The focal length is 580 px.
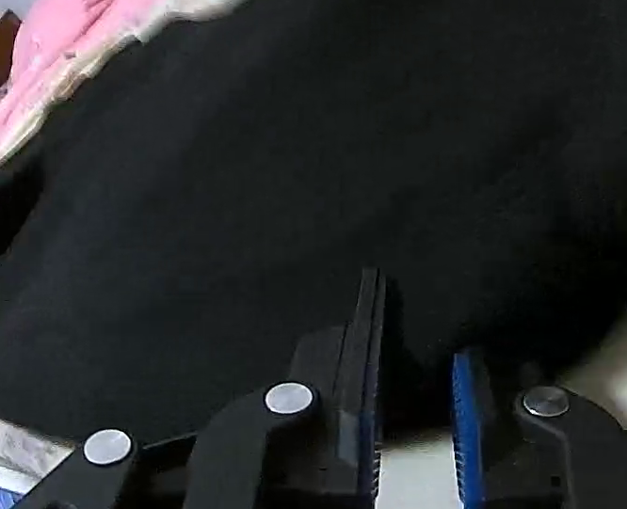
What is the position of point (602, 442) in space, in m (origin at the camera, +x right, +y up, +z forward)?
(0.037, -0.027, 0.068)

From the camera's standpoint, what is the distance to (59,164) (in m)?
0.416

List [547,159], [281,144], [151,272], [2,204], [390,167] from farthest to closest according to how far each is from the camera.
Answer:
[2,204], [151,272], [281,144], [390,167], [547,159]

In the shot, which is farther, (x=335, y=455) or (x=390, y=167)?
(x=390, y=167)

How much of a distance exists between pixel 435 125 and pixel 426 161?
1.2cm

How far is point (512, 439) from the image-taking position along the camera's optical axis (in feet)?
0.252

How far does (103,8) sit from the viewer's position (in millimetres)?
1505

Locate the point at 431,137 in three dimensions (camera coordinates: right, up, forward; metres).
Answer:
(0.031, 0.030, 0.147)

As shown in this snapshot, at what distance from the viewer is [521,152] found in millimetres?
124

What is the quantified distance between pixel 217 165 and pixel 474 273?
0.133 m

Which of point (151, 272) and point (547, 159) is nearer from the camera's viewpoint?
point (547, 159)

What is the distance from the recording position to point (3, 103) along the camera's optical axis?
1496 millimetres

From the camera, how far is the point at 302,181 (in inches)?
6.98

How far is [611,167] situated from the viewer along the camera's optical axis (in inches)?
3.87

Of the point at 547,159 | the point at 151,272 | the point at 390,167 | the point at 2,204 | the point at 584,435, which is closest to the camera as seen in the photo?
the point at 584,435

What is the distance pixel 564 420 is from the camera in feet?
0.241

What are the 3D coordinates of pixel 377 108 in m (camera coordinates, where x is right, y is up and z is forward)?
(0.019, 0.044, 0.170)

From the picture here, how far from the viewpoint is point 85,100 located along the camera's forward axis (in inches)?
17.80

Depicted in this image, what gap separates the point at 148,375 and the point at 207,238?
0.052m

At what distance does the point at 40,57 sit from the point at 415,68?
1.608 metres

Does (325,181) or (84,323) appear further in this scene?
(84,323)

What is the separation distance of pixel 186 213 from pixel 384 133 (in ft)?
0.305
